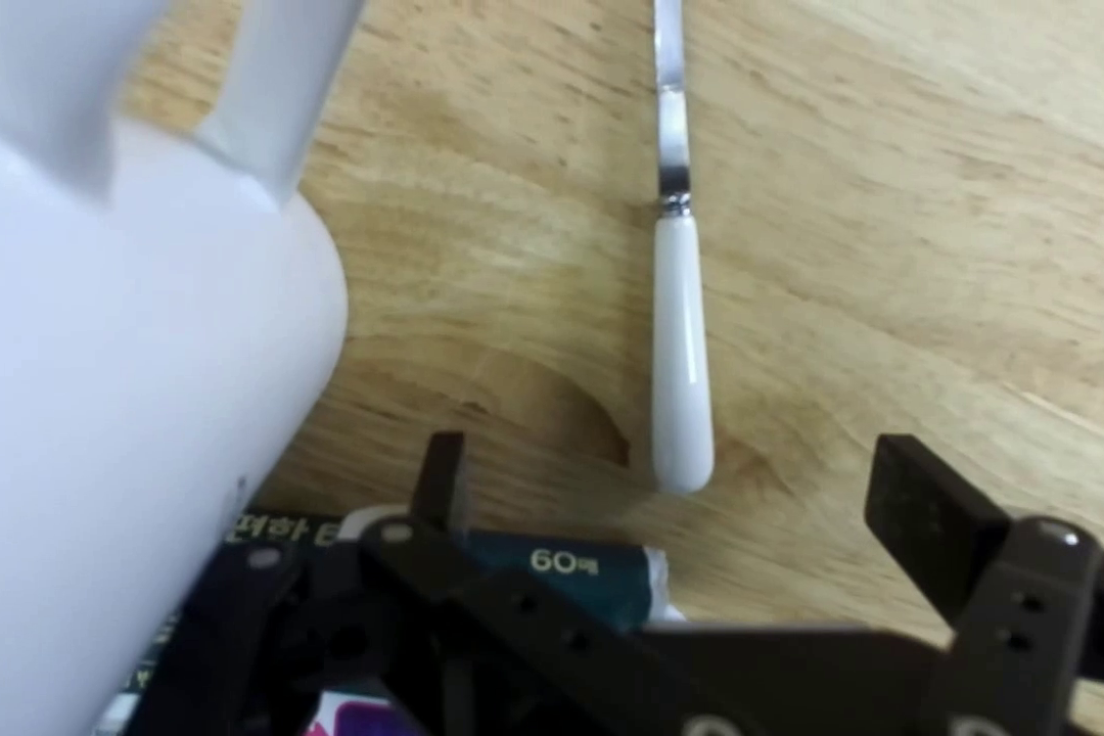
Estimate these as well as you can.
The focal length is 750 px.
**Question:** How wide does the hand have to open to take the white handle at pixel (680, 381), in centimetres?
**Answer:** Approximately 1.1 centimetres.

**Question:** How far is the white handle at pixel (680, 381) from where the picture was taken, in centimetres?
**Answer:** Approximately 16.3 centimetres.

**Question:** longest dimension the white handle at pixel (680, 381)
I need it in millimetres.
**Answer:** Approximately 61 millimetres.

